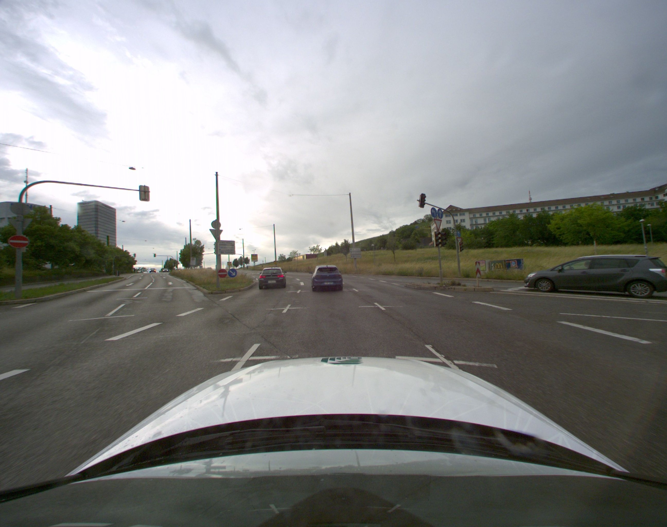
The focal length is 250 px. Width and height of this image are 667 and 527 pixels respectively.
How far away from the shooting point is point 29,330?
6378 millimetres

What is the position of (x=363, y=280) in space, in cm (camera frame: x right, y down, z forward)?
(220, 158, 2156)

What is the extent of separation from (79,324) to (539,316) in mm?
12408

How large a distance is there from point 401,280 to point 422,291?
9491 millimetres

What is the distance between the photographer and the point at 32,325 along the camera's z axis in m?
7.03

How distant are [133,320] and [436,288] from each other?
12511 mm

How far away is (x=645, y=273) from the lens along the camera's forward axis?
30.3 ft

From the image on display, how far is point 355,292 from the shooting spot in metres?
13.0

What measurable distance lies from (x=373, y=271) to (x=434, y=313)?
24451mm

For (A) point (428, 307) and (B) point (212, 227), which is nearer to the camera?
(A) point (428, 307)

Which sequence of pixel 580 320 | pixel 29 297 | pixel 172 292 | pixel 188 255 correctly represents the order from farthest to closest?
pixel 188 255, pixel 172 292, pixel 29 297, pixel 580 320

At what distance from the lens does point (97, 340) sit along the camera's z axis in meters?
5.50

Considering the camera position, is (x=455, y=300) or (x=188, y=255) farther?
(x=188, y=255)

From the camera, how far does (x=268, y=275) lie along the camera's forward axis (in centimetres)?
1593

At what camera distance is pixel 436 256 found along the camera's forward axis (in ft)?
143

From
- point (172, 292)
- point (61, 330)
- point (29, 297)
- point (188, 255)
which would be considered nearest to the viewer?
point (61, 330)

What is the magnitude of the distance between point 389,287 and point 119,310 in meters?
12.6

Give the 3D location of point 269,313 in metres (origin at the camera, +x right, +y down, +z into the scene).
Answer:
(-2.30, 1.69, 8.29)

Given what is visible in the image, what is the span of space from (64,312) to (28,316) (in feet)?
2.87

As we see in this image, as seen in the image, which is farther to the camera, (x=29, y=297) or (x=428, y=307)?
(x=29, y=297)

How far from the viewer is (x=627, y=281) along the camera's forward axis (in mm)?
9553

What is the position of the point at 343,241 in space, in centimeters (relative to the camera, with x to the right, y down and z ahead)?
(116, -461, 5593)

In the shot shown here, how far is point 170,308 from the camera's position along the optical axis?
9563 mm
